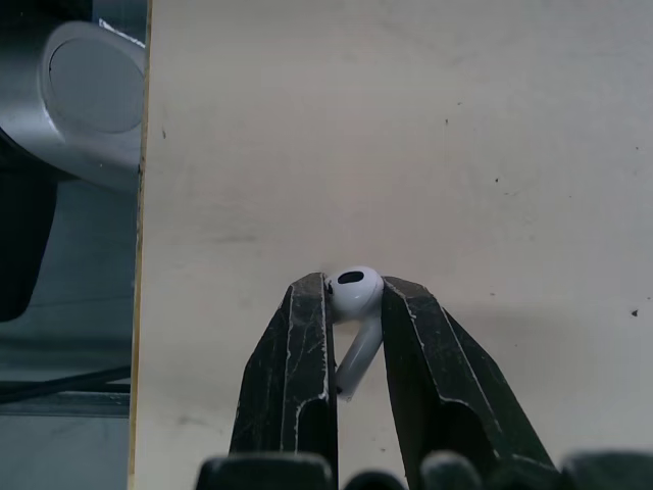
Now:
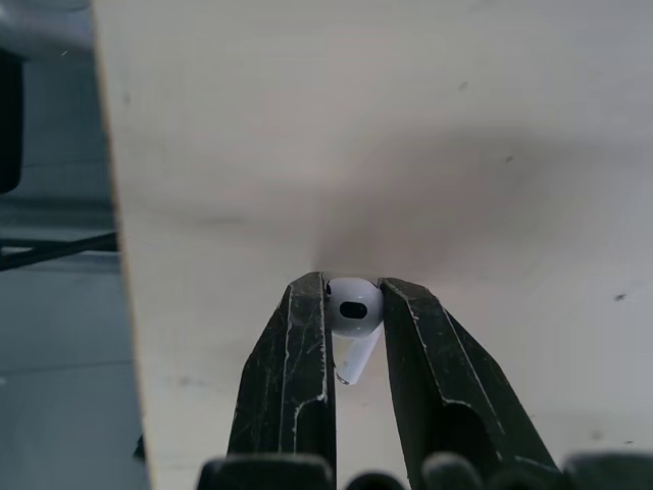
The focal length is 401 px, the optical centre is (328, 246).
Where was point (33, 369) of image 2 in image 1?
out of view
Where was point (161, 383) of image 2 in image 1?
[157, 419]
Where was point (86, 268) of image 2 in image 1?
[72, 412]
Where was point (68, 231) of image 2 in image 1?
[61, 371]
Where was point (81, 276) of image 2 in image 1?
[64, 421]
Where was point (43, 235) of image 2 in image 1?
[33, 376]
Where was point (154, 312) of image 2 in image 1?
[160, 332]
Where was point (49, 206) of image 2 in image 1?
[47, 345]
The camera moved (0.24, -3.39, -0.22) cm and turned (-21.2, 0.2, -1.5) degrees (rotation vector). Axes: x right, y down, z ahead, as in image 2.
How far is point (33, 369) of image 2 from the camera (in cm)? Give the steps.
Same point in image 1: out of view, so can't triangulate
Depth ≈ 83.1 cm
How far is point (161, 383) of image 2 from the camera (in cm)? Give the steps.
Same point in image 1: (157, 419)
Lens distortion: small
Corrected for the turn = (157, 419) rotated by (21.2, -0.2, 1.5) degrees = (167, 257)
Parallax in y = 257 − 383 = -126 px
Pixels from centre = 257 − 246 = 11 px
Depth = (focal length × move down − pixels from centre × move ahead) ÷ parallax = (401 × (-3.39) − 11 × (-0.22)) ÷ (-126) = (-1359.39 − (-2.42)) ÷ (-126) = -1356.97 ÷ (-126) = 10.8 cm
